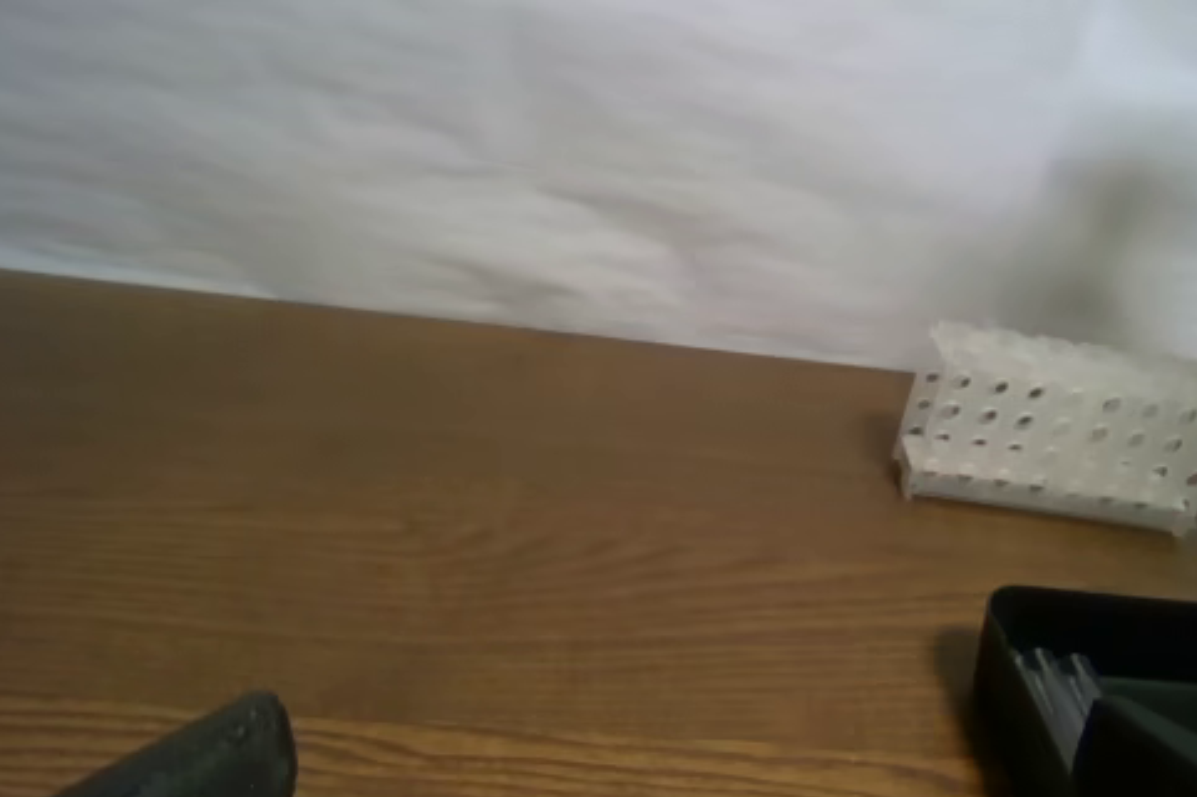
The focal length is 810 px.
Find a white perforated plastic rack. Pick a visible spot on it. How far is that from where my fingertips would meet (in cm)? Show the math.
Where the fingertips would meet: at (681, 746), depth ≈ 9.7 cm
White perforated plastic rack: at (1056, 425), depth ≈ 46.3 cm
Ahead = object depth - fingertip depth = 46.3 - 9.7 = 36.6 cm
Right of the fingertips ≈ 21.7 cm
Down from the fingertips ≈ -5.0 cm
Straight-line distance = √(ahead² + right² + down²) = √(36.6² + 21.7² + (-5.0)²) = 42.8 cm
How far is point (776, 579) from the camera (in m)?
0.402
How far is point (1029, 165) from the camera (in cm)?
57.1
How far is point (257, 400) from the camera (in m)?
0.478
